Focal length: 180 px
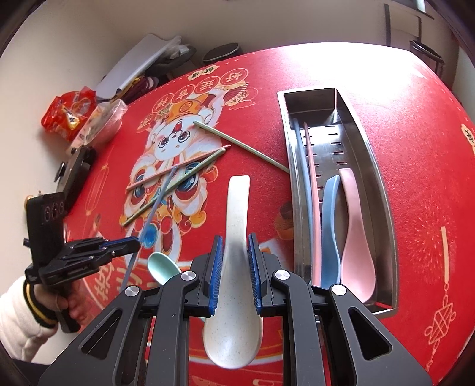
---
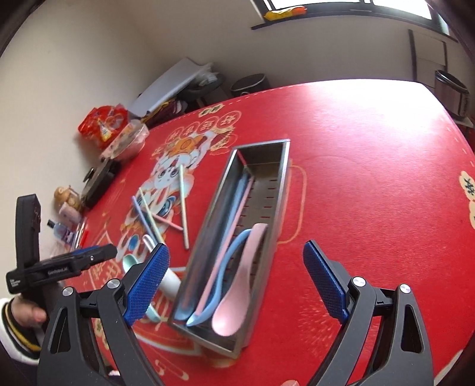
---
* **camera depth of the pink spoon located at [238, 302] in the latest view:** 18.0 cm.
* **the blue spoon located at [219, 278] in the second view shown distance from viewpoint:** 20.0 cm.
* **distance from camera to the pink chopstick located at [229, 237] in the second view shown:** 24.2 cm.
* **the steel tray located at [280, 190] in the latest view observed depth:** 21.2 cm.
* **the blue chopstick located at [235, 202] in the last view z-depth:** 27.6 cm.
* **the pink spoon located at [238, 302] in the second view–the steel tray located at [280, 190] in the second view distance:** 13.9 cm.
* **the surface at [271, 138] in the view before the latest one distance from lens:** 25.1 cm.
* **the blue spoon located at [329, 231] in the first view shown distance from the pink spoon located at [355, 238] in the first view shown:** 2.8 cm.
